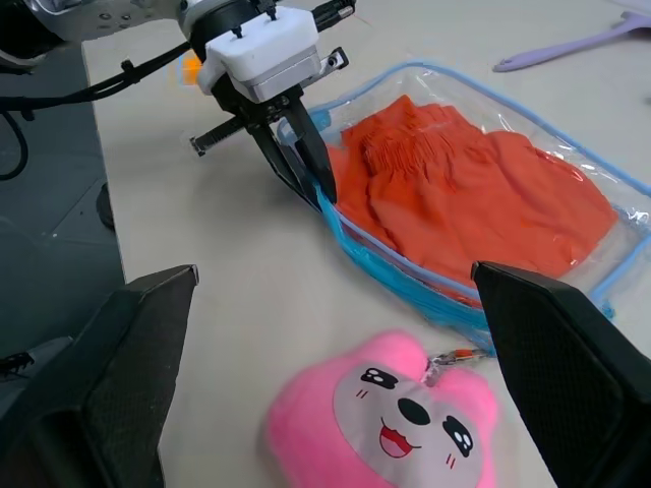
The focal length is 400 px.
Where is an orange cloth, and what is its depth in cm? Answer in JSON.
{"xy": [453, 195], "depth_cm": 28.7}
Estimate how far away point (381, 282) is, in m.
0.256
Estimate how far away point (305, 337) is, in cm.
24.2
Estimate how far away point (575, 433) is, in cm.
6.5
